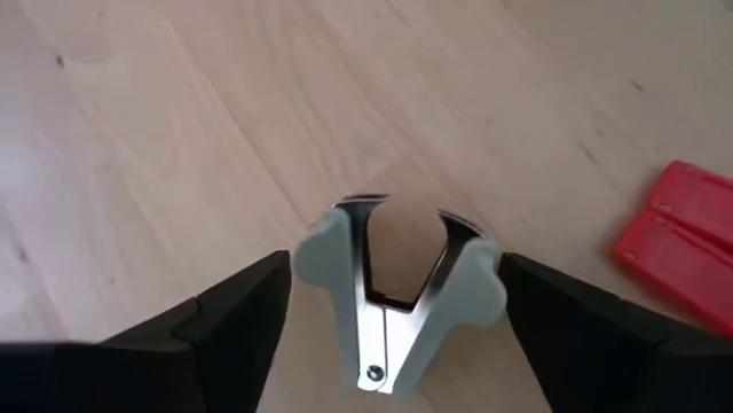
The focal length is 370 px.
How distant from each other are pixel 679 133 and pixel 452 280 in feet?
0.261

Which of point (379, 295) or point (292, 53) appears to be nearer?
point (379, 295)

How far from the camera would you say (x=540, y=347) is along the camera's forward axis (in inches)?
3.44

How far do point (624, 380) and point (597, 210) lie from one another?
5.8 centimetres

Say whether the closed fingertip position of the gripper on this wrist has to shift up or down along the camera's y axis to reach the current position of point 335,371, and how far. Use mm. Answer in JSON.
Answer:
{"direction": "down", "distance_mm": 32}

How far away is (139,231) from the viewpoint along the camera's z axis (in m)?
0.131

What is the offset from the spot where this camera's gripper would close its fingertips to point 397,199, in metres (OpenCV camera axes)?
(0.000, -0.021, 0.008)

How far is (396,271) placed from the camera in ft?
0.377

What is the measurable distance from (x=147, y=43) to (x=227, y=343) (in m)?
0.126

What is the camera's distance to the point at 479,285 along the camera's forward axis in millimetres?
94

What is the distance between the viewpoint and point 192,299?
74 millimetres

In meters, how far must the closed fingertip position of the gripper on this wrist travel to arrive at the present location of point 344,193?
0.031

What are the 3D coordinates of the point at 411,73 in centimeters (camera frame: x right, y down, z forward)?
(1.5, -4.3, 12.0)

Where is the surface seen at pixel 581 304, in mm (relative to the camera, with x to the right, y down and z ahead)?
(43, 19, 73)

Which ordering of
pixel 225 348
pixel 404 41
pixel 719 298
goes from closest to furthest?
pixel 225 348 < pixel 719 298 < pixel 404 41

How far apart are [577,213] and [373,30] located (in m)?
0.087

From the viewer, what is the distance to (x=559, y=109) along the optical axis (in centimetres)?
11.2

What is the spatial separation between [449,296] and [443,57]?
0.075 meters

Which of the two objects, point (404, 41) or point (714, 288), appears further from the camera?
point (404, 41)

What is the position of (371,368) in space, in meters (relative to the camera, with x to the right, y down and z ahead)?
(0.002, 0.045, 0.104)

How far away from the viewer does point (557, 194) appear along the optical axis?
0.109m

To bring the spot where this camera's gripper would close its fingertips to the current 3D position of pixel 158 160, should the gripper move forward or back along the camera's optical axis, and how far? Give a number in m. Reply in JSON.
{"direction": "forward", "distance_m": 0.023}

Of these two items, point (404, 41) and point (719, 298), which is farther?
point (404, 41)

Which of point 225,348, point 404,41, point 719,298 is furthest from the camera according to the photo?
point 404,41

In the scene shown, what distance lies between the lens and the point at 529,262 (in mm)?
97

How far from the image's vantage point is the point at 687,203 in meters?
0.097

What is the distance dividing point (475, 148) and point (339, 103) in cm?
4.7
